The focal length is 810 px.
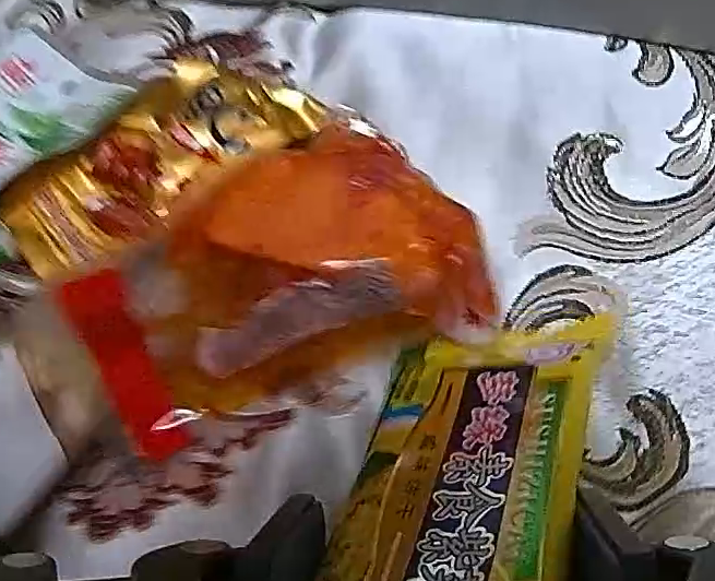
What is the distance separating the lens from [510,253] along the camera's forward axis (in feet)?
0.738

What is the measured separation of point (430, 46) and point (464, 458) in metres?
0.172

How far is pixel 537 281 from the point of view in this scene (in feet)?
0.716

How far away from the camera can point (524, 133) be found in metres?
0.244

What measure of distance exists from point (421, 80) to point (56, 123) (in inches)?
5.01

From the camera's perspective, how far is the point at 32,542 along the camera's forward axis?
0.188 m

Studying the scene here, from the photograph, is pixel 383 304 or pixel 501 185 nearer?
pixel 383 304

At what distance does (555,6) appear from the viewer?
251mm

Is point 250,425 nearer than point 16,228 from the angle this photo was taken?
Yes

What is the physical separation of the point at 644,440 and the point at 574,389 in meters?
0.045

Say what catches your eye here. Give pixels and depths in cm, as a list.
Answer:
- yellow pack (469, 524): 12.9 cm

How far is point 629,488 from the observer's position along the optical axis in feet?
0.567

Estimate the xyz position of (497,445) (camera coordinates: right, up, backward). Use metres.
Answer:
(0.025, -0.027, -0.142)

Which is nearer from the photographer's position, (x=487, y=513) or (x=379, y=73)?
(x=487, y=513)

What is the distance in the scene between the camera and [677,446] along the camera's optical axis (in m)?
0.178

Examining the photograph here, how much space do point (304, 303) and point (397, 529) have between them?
7.2 cm

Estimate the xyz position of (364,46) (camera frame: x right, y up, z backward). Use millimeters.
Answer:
(1, 86, -279)

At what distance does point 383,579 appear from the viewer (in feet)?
0.413
